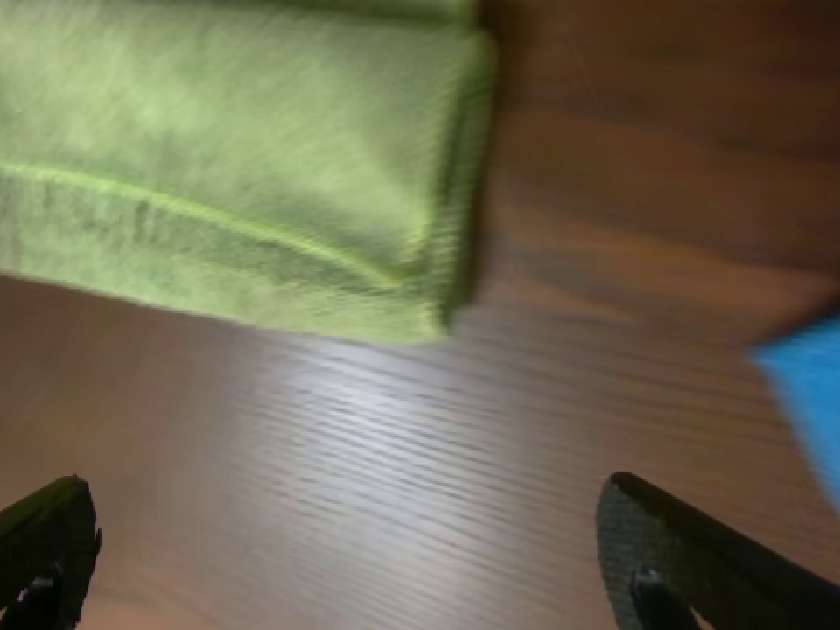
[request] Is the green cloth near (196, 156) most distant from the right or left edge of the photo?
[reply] right
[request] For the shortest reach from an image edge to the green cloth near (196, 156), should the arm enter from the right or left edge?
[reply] left
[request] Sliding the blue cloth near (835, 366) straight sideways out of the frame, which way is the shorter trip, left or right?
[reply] right
